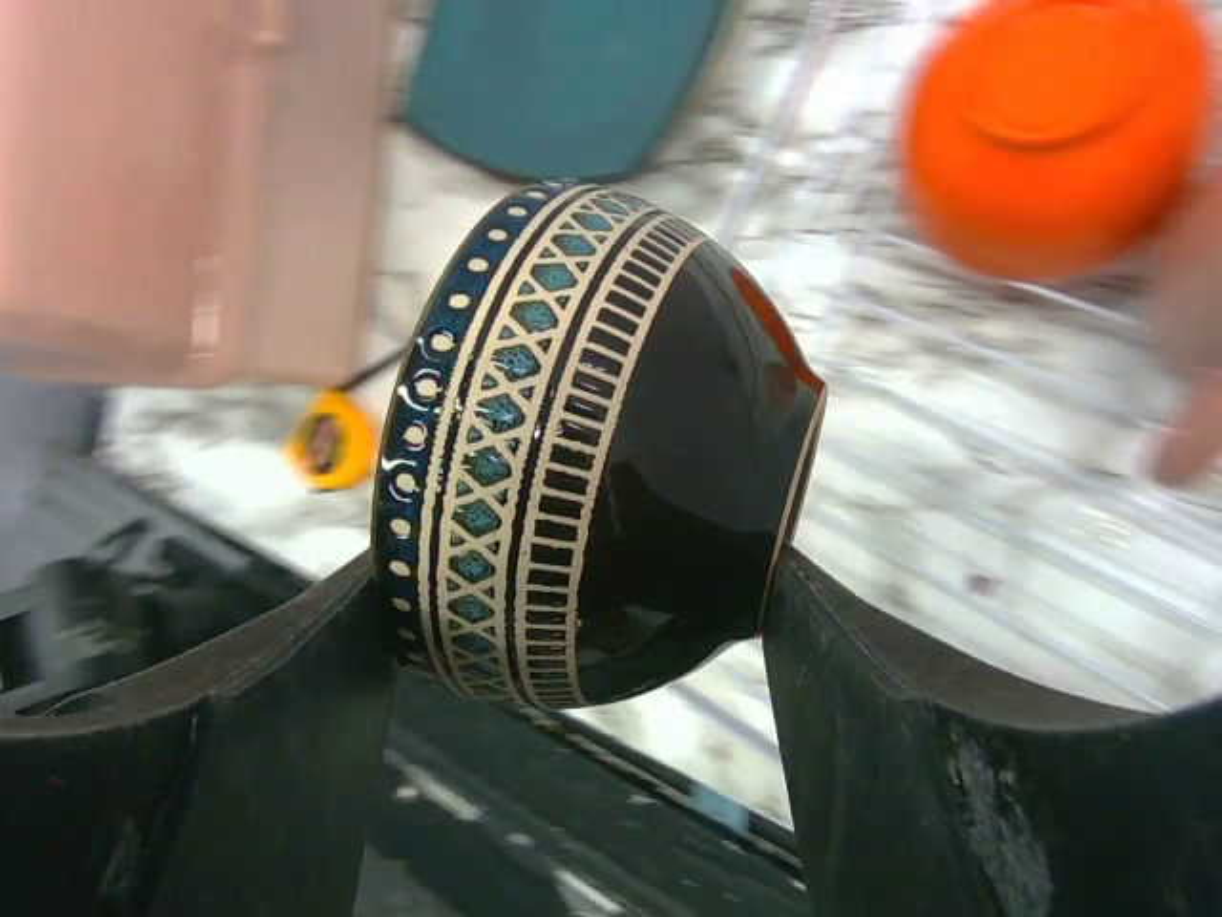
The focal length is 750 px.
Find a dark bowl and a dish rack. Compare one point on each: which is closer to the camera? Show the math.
Dark bowl: at (600, 434), depth ~ 11.0 cm
Dish rack: at (982, 501), depth ~ 31.9 cm
Depths: 11.0 < 31.9
Closer: dark bowl
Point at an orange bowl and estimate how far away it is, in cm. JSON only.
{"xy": [1054, 128], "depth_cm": 23.8}
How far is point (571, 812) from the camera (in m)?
0.404
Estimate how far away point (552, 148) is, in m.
0.379
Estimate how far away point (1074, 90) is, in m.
0.236
